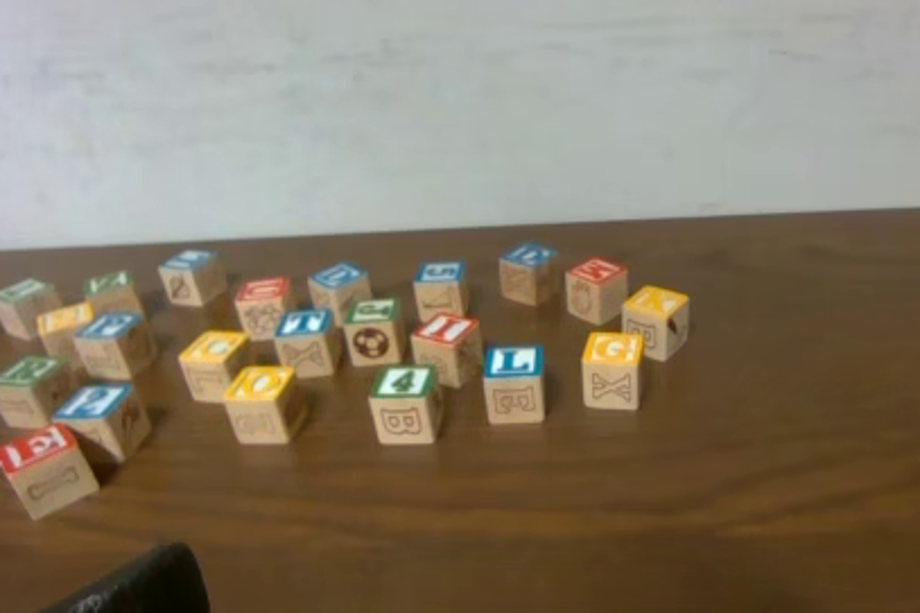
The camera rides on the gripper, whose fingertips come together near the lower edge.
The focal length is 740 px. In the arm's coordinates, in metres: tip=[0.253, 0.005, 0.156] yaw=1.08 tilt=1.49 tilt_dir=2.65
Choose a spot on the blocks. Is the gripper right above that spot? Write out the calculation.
Blocks: pixel (405, 392)
Spot straight below the gripper: below the image
Error right in the image ≈ -0.089 m
Error up in the image ≈ 0.245 m
Image right, in the arm's axes = (cos(yaw), sin(yaw)) = (cos(1.08), sin(1.08)) = (0.471, 0.882)
Image up, in the arm's axes = (-sin(yaw), cos(yaw)) = (-0.882, 0.471)
Move = error right · image right + error up · image up = -0.089 · (0.471, 0.882) + 0.245 · (-0.882, 0.471) = (-0.258, 0.037) m
Target = tip + move = (0.253, 0.005) + (-0.258, 0.037) = (-0.005, 0.042) m
Length of the move = √((-0.258)² + 0.037²) = 0.261 m
Lined up (within 0.02 m)? 0.261 ≥ 0.02, so no
